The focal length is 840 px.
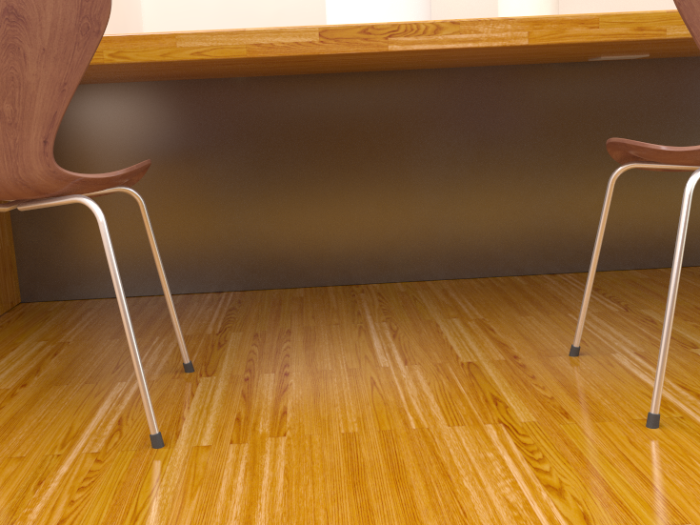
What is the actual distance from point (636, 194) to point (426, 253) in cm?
59

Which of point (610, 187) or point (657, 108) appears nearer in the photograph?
point (610, 187)

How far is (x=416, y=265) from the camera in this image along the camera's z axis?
228cm

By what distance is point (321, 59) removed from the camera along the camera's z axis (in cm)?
160

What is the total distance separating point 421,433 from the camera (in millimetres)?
1219

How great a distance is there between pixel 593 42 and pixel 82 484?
1.10 metres

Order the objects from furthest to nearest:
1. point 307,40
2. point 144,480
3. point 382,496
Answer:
point 307,40 > point 144,480 > point 382,496

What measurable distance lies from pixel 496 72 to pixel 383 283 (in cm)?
62

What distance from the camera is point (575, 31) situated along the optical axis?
4.87ft

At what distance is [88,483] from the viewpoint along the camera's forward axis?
1.10 meters

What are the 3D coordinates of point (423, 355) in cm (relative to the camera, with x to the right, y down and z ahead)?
(14, 18, 160)

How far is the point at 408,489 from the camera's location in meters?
1.04

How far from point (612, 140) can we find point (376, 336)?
643 mm

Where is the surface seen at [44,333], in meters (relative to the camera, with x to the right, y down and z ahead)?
(-0.69, 0.16, 1.90)

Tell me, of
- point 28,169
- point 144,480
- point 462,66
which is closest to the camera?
point 144,480

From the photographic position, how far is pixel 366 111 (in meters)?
2.20

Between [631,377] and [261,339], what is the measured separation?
0.75 metres

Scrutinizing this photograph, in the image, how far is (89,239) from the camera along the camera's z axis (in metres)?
2.22

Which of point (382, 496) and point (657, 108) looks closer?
point (382, 496)

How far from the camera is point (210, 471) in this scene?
1.12 m

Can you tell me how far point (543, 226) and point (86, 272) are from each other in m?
1.23

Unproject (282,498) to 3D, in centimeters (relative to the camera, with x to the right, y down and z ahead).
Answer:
(-8, 29, 103)
